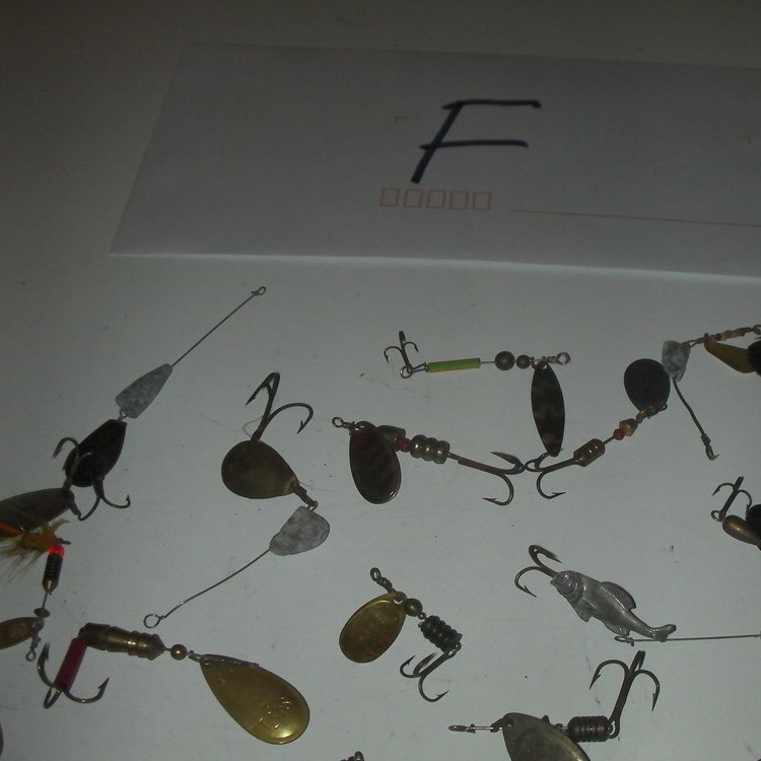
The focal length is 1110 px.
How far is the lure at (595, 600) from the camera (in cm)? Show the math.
Edge pixels: (528, 554), (676, 630)
True size ≈ 4.2 cm
Size in pixels = √((676 − 528)² + (630 − 554)²) = 166 px
Distance = focal length × true size / size in pixels = 1110 × 4.2 / 166 = 28.1 cm
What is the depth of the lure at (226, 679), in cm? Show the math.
Edge pixels: (60, 665), (310, 708)
True size ≈ 6.0 cm
Size in pixels = √((310 − 60)² + (708 − 665)²) = 254 px
Distance = focal length × true size / size in pixels = 1110 × 6.0 / 254 = 26.2 cm
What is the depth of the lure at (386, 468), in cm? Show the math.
Edge pixels: (333, 426), (519, 459)
True size ≈ 5.1 cm
Size in pixels = √((519 − 333)² + (459 − 426)²) = 189 px
Distance = focal length × true size / size in pixels = 1110 × 5.1 / 189 = 30.0 cm
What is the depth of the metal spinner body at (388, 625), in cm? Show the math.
Edge pixels: (340, 634), (448, 691)
True size ≈ 3.0 cm
Size in pixels = √((448 − 340)² + (691 − 634)²) = 122 px
Distance = focal length × true size / size in pixels = 1110 × 3.0 / 122 = 27.3 cm
